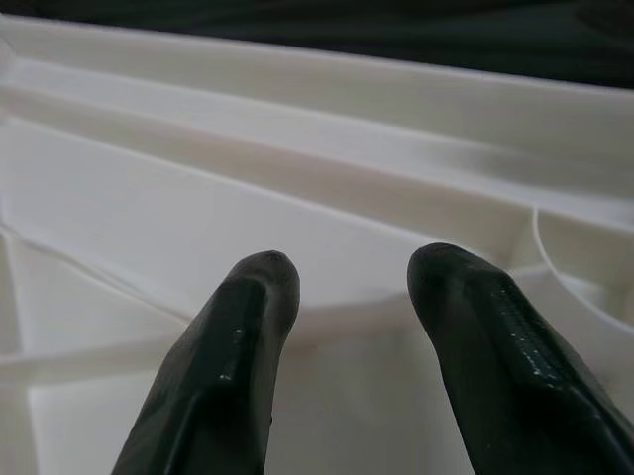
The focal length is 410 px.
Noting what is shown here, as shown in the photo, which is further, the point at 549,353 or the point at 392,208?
the point at 392,208

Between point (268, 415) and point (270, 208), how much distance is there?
0.097 metres

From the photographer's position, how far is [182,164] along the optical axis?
0.181 metres

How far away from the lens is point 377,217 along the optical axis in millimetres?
143

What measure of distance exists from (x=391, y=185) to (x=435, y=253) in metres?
0.053

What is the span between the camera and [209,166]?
0.175 meters

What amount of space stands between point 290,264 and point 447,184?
0.218ft

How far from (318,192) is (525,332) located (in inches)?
4.08

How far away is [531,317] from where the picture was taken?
6.4 centimetres

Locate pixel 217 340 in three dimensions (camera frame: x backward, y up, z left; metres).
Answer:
(-0.062, -0.017, 0.016)

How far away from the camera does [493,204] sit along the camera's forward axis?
4.92 inches

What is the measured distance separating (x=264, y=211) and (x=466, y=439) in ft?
0.357

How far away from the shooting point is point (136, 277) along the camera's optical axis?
0.146 m

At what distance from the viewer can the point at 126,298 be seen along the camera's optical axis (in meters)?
0.141

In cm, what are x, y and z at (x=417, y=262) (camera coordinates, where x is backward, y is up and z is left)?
(-9.4, -0.7, -2.3)

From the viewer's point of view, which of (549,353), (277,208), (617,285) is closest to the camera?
(549,353)

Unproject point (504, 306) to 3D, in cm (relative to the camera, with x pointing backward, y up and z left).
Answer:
(-6.6, -1.2, -3.0)

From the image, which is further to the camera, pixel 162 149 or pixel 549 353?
pixel 162 149

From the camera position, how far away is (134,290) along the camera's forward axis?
0.142 metres

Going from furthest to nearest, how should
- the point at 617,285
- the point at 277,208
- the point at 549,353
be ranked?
the point at 277,208, the point at 617,285, the point at 549,353

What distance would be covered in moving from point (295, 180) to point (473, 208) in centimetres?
6.7

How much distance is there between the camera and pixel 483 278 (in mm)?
72
